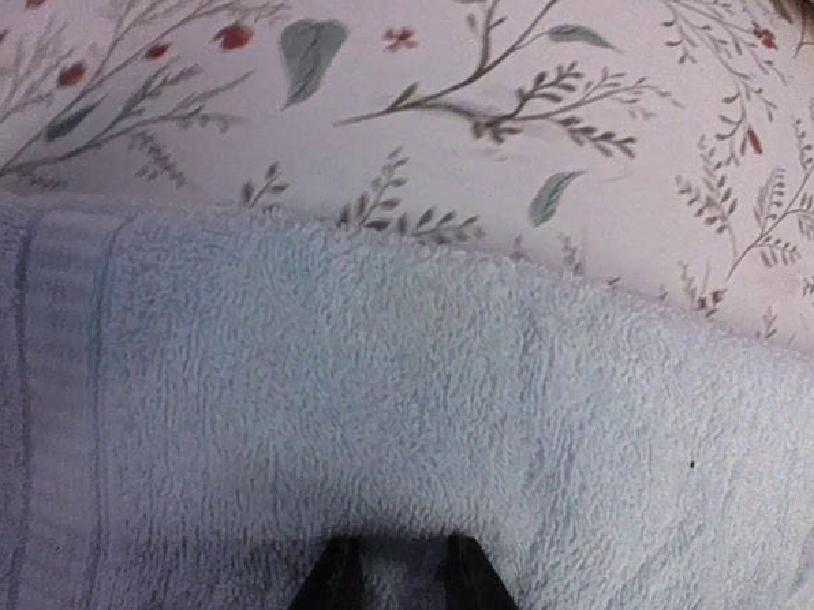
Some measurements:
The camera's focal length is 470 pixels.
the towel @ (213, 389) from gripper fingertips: 54 millimetres.
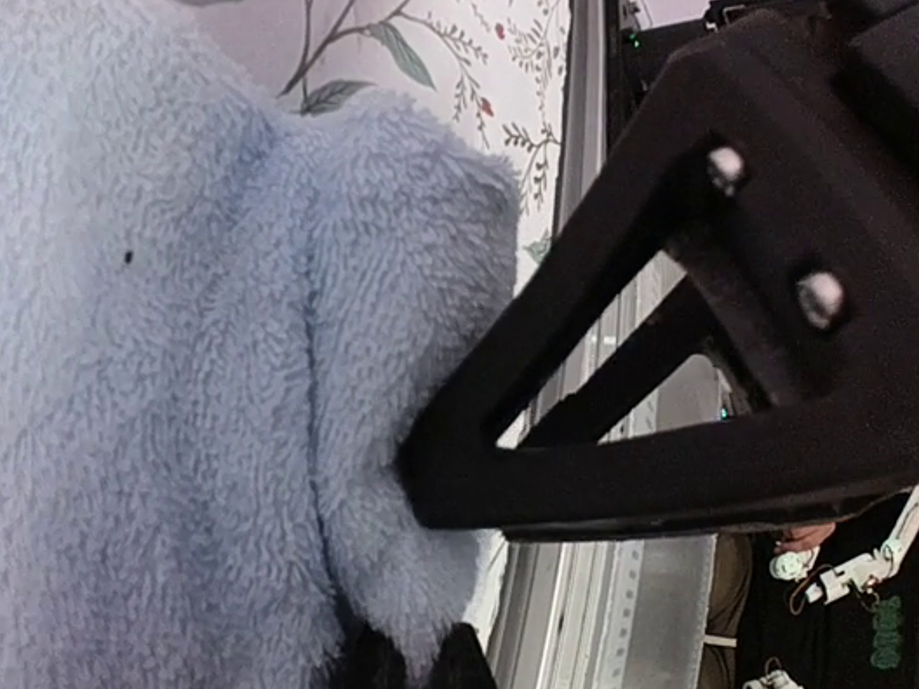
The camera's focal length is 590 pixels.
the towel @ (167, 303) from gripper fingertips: 69 millimetres.
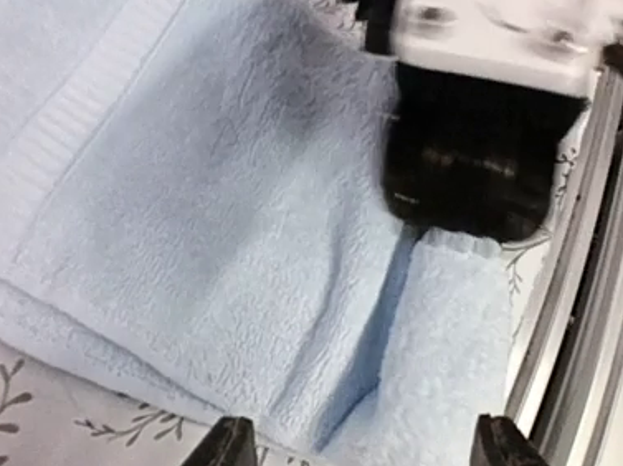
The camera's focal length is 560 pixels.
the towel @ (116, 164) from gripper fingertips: 128 millimetres.
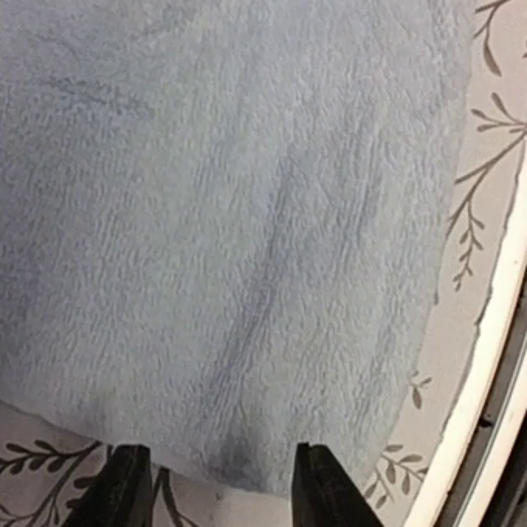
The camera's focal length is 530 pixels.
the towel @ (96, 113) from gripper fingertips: 96 millimetres.
